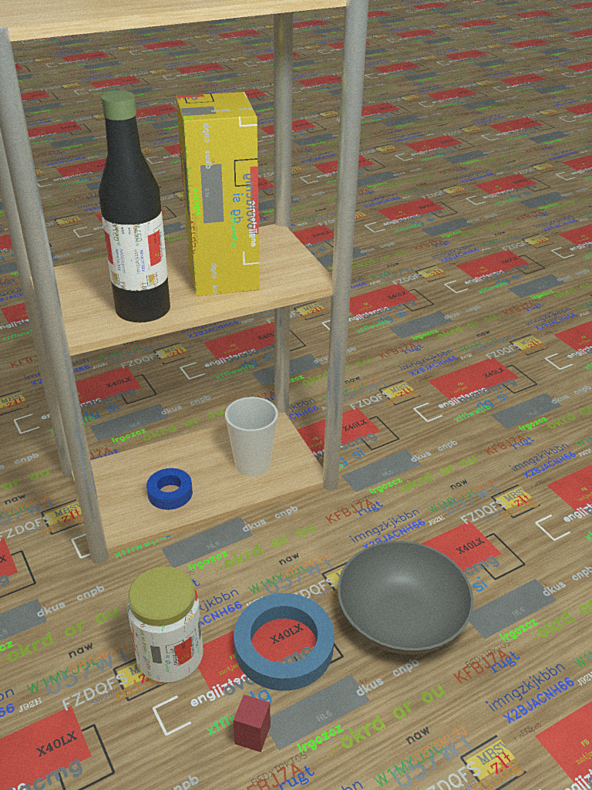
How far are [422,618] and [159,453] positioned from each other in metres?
0.44

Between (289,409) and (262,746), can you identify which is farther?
(289,409)

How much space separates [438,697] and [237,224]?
55.5 centimetres

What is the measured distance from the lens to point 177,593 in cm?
86.9

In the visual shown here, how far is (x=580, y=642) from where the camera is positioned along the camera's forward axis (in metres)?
0.96

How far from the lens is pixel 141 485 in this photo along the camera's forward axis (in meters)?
1.14

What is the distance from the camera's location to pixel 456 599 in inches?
38.66

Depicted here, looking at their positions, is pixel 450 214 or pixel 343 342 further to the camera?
pixel 450 214

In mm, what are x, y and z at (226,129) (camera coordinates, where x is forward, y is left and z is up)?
(826, 69, 262)

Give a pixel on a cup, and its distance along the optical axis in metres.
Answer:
(251, 442), 1.106 metres

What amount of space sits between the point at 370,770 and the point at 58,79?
2.23 metres

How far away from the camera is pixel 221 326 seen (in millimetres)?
1462

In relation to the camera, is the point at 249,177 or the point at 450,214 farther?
the point at 450,214

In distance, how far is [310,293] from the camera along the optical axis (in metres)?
0.95

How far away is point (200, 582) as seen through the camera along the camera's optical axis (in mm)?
1025

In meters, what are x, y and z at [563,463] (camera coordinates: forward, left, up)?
(1.201, -0.384, -0.098)

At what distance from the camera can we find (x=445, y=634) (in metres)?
0.95

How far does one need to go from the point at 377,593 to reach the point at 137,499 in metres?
0.34
